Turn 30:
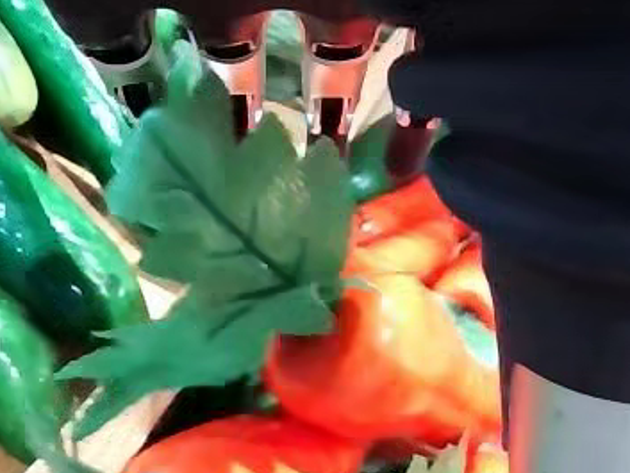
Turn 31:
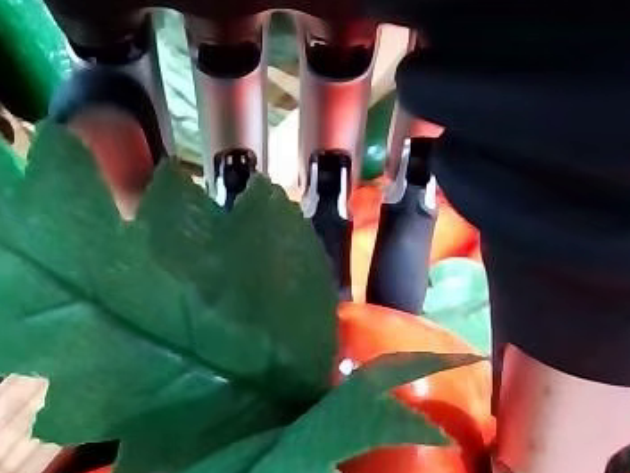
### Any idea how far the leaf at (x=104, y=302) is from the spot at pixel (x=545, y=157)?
7 cm

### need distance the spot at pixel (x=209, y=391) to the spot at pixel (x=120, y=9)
6 cm

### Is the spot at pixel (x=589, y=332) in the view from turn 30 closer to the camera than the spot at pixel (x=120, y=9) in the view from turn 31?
Yes

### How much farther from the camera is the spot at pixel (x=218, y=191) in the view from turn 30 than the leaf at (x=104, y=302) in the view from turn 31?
3 cm

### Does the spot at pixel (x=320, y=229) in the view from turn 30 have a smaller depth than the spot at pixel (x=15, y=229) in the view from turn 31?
No

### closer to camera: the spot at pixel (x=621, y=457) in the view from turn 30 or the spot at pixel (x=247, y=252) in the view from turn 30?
The spot at pixel (x=621, y=457) in the view from turn 30

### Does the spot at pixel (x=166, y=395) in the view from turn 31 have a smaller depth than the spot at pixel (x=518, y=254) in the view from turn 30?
No

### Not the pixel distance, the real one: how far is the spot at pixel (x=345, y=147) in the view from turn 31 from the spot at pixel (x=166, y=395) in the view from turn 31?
8 cm

